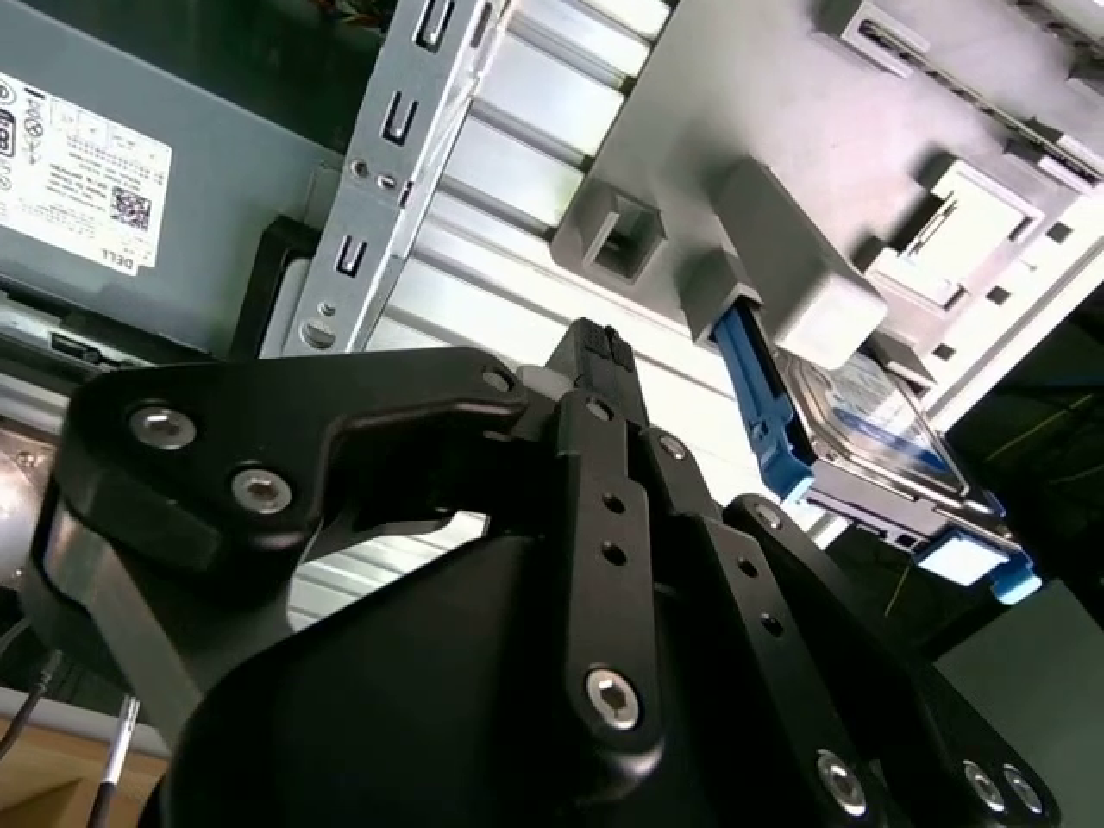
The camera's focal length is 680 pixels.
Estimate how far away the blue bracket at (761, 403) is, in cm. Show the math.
Real span ≈ 2.0 cm
Edges: (741, 410), (787, 395)
Span in pixels = √((787 − 741)² + (410 − 395)²) = 48 px
Depth = focal length × real span ÷ span in pixels = 680 × 2.0 ÷ 48 = 28.3 cm
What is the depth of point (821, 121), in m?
0.31
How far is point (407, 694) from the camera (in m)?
0.06
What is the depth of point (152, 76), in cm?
16.7
